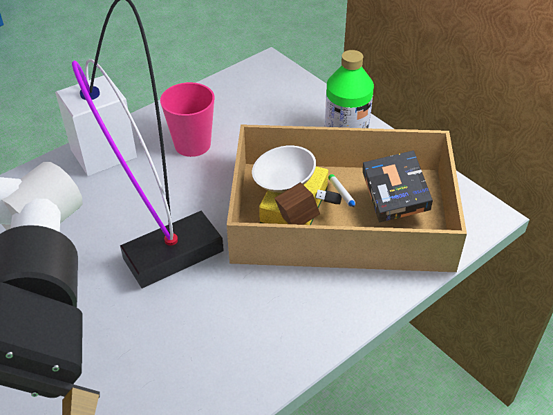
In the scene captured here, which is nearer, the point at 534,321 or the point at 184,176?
the point at 184,176

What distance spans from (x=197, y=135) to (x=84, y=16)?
6.336 feet

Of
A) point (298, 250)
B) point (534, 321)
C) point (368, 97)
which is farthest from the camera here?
point (534, 321)

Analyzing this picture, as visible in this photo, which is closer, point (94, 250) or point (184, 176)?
point (94, 250)

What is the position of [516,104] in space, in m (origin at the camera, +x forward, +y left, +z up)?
(1.210, -0.398, 0.171)

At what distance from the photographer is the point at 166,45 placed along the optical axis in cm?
266.8

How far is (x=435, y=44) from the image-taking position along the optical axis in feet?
4.239

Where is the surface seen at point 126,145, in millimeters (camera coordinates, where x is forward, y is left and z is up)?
(1094, 225, 93)

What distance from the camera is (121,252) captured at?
98.8cm

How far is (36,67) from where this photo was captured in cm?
257.4

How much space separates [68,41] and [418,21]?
5.726 feet

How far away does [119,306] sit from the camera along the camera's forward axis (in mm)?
924

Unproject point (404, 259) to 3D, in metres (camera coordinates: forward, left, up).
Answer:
(0.948, -0.166, -0.068)

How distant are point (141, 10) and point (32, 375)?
2.513 metres

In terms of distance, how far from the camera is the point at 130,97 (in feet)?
8.040

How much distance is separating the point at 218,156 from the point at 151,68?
321 mm

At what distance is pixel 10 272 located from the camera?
0.540 m

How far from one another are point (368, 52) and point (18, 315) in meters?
1.065

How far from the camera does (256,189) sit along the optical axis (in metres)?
1.068

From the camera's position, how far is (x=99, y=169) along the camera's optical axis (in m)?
1.094

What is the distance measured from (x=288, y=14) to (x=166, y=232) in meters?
2.033

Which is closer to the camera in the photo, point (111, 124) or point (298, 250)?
point (298, 250)

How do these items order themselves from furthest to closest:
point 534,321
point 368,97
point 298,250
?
1. point 534,321
2. point 368,97
3. point 298,250
